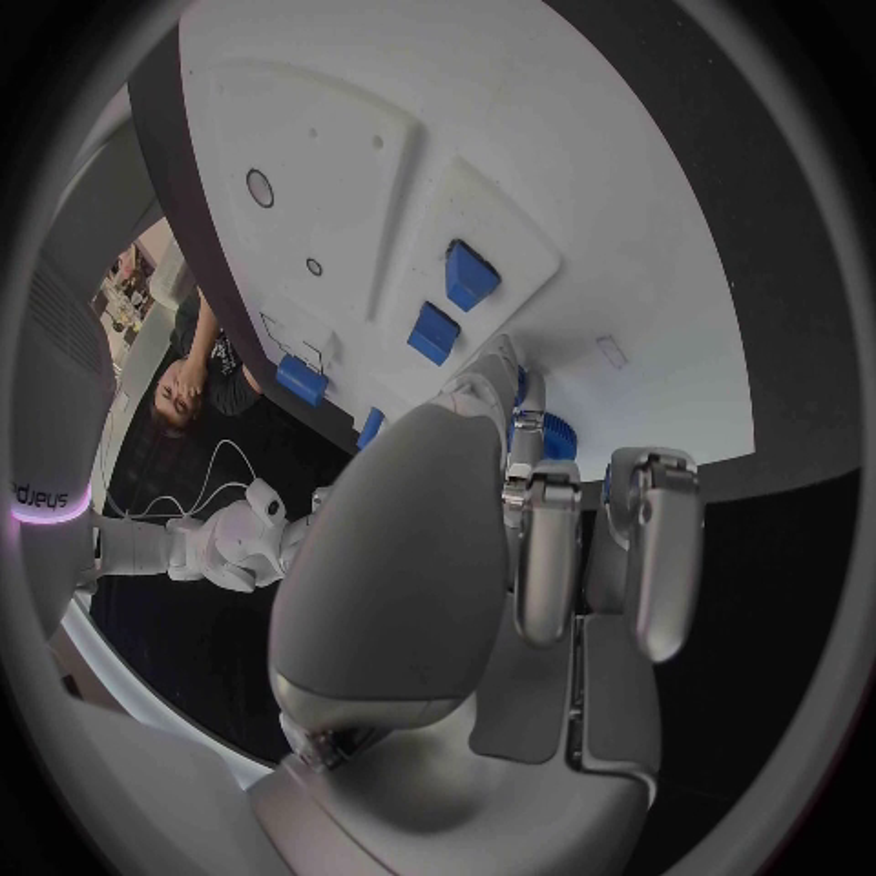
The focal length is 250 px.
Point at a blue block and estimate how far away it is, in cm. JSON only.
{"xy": [469, 278], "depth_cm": 8.5}
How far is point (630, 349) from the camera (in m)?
0.09
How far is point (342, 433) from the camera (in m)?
0.52
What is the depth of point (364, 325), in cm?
16.8
